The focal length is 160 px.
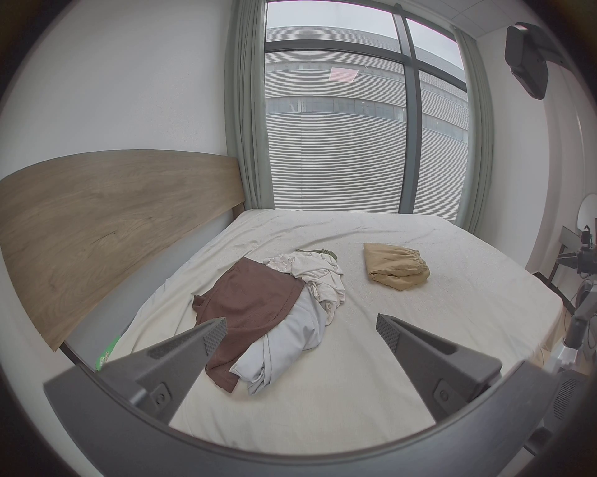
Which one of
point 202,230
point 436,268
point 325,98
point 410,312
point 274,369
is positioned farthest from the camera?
point 325,98

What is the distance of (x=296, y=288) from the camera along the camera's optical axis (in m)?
0.45

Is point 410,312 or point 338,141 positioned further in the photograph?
point 338,141

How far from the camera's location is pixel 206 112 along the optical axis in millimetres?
799

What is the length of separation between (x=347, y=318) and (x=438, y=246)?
781 mm

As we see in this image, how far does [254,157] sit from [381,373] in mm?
1449

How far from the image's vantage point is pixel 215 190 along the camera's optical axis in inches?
35.49

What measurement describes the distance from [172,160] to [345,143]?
4.361 feet

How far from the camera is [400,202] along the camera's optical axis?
1.48m

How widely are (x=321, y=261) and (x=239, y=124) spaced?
127.8 cm

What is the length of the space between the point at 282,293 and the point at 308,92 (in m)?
1.61

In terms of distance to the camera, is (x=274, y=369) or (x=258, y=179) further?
(x=258, y=179)

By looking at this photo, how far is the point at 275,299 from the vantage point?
388 mm

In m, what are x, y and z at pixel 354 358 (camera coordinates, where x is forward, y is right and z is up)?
(0.286, 0.121, -0.259)

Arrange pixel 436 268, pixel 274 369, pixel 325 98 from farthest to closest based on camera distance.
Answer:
pixel 325 98 > pixel 436 268 > pixel 274 369

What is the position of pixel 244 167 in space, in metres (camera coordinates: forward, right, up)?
(1.244, -0.457, 0.606)

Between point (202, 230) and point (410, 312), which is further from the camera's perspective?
point (202, 230)

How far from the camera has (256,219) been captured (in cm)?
114.5

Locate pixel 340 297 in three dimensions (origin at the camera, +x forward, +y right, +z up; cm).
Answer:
(45.0, 12.4, -17.1)

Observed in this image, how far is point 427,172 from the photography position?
1.24 metres

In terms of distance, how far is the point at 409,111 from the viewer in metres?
1.09

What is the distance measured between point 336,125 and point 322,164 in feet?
1.26

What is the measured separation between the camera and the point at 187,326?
333 mm
